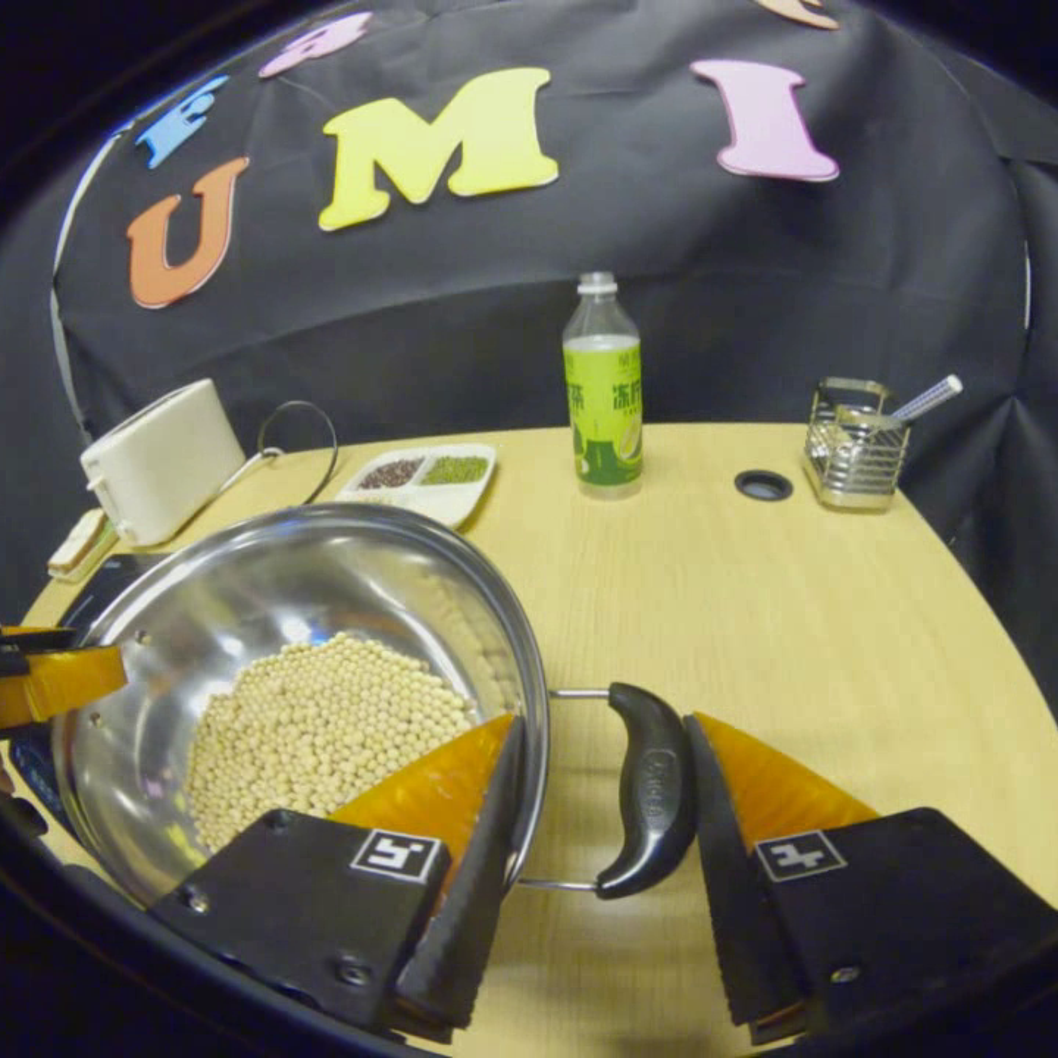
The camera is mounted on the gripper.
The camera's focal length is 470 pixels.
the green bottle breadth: 5.7 centimeters
